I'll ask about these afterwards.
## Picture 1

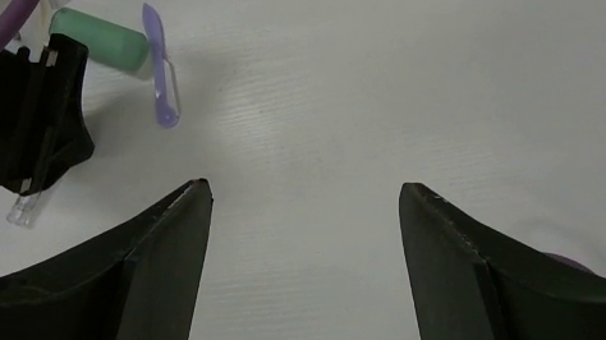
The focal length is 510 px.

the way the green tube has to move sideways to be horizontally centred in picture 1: right.
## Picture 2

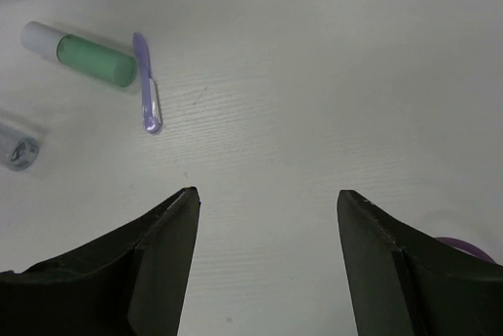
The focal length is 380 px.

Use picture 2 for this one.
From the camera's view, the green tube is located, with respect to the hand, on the left.
